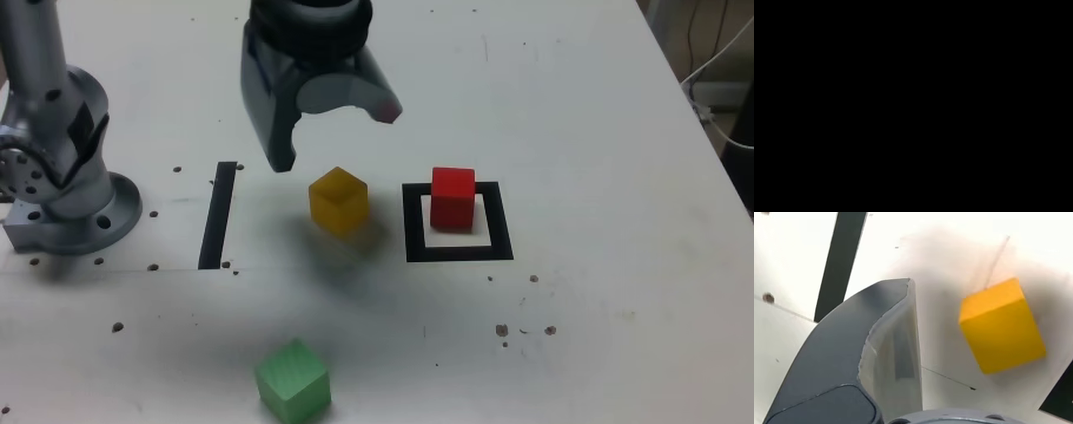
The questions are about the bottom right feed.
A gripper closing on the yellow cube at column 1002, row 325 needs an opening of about 0.039 m.
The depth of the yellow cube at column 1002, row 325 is 0.185 m.
